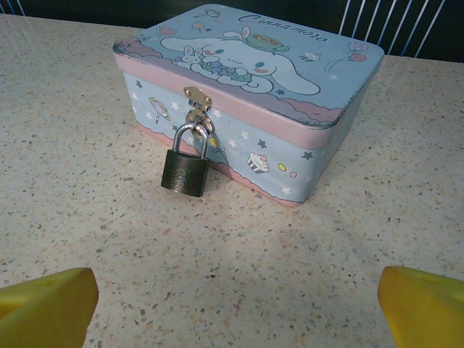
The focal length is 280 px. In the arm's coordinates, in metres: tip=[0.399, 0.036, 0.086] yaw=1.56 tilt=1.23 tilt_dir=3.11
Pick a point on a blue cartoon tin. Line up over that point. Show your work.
Blue cartoon tin: at (254, 94)
Where the gripper would land: (230, 343)
Gap right in the picture ≈ 0.012 m
Gap up in the picture ≈ 0.113 m
Picture right, in the arm's axes = (cos(yaw), sin(yaw)) = (cos(1.56), sin(1.56)) = (0.011, 1.000)
Picture up, in the arm's axes = (-sin(yaw), cos(yaw)) = (-1.000, 0.011)
Move = gap right * picture right + gap up * picture up = 0.012 * (0.011, 1.000) + 0.113 * (-1.000, 0.011) = (-0.113, 0.013) m
Target = tip + move = (0.399, 0.036) + (-0.113, 0.013) = (0.286, 0.049) m
Length of the move = sqrt((-0.113)^2 + 0.013^2) = 0.114 m
Lined up already (within 0.02 m)? 0.114 >= 0.02, so no
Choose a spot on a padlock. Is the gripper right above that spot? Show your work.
Padlock: at (186, 168)
Where the gripper would land: (230, 343)
Gap right in the picture ≈ -0.032 m
Gap up in the picture ≈ 0.104 m
Picture right, in the arm's axes = (cos(yaw), sin(yaw)) = (cos(1.56), sin(1.56)) = (0.011, 1.000)
Picture up, in the arm's axes = (-sin(yaw), cos(yaw)) = (-1.000, 0.011)
Move = gap right * picture right + gap up * picture up = -0.032 * (0.011, 1.000) + 0.104 * (-1.000, 0.011) = (-0.104, -0.031) m
Target = tip + move = (0.399, 0.036) + (-0.104, -0.031) = (0.295, 0.005) m
Length of the move = sqrt((-0.104)^2 + (-0.031)^2) = 0.109 m
Lined up (within 0.02 m)? 0.109 >= 0.02, so no
